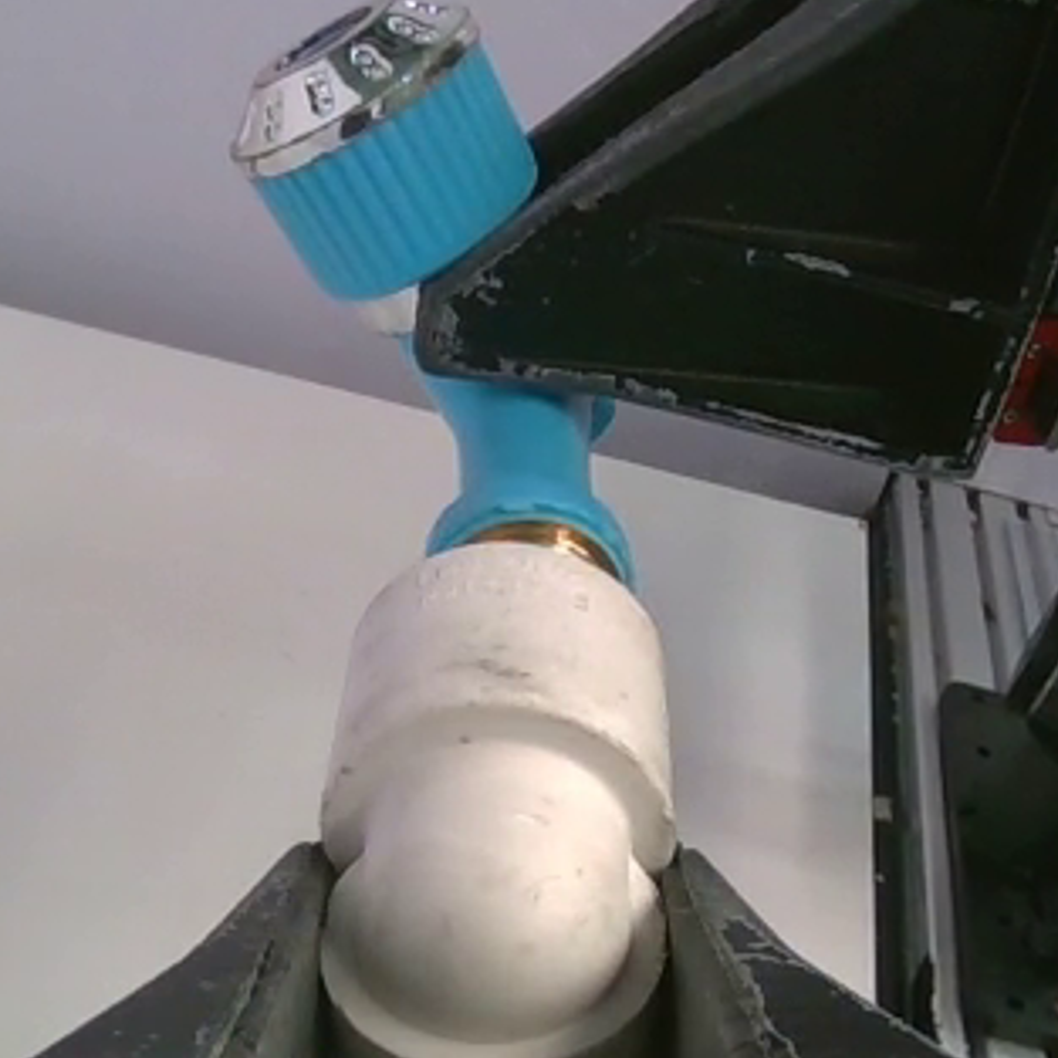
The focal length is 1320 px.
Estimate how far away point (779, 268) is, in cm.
17.7
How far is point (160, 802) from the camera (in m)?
0.479
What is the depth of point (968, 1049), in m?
0.459
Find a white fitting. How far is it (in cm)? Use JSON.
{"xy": [495, 819], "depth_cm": 12.1}
